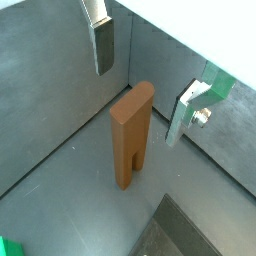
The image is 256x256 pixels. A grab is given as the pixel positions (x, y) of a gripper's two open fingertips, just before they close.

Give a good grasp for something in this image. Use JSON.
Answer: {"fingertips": [[105, 129], [157, 114]]}

